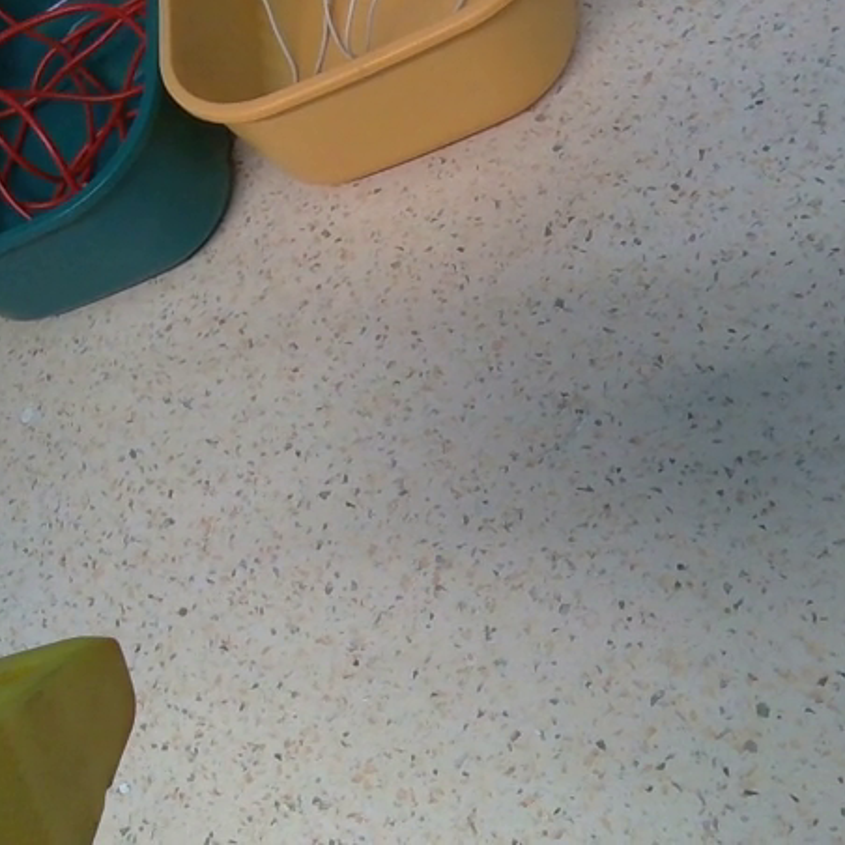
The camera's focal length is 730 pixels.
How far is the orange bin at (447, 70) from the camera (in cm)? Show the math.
Actual size ≈ 15.3 cm
Edge pixels: (161, 65), (565, 65)
Size in pixels = 565 - 161 = 404 px
Depth = focal length * actual size / size in pixels = 730 * 15.3 / 404 = 27.6 cm
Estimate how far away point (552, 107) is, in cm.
29.2
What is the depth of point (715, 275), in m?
0.246
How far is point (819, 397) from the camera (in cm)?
22.2
